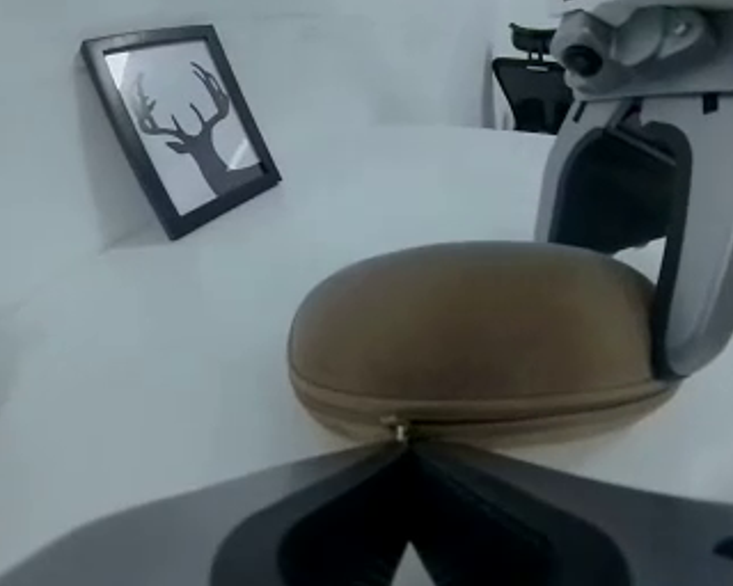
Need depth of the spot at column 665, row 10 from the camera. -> 7.3 cm
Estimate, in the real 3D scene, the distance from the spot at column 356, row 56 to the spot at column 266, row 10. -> 22.6 cm
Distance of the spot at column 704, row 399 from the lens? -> 11.7 cm
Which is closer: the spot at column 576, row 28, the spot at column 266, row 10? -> the spot at column 576, row 28
